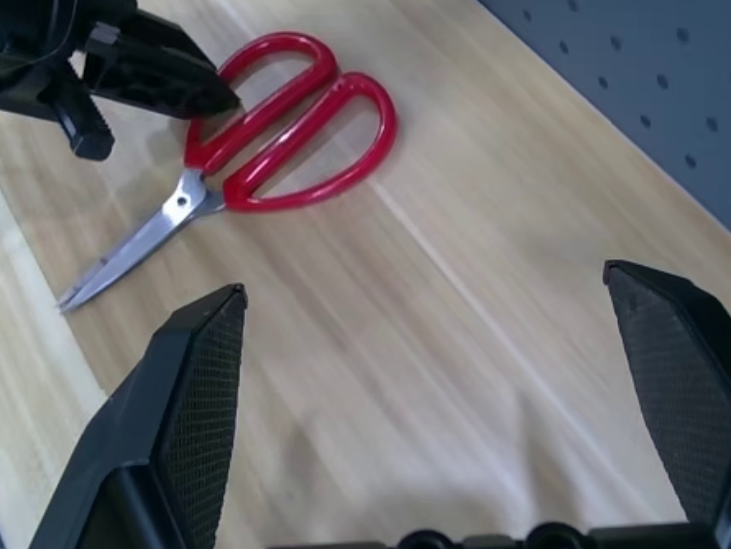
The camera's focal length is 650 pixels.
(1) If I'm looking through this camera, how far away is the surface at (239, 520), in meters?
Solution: 0.237 m or so.
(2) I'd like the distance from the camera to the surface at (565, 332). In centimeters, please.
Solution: Its depth is about 24.9 cm.
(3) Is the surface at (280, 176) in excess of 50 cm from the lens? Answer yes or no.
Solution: No.
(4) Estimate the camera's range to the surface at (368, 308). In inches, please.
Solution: 10.2 in from the camera.
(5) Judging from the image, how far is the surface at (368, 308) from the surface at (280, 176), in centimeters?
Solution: Somewhere around 7.1 cm.
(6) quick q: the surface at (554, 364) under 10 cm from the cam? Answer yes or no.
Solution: No.
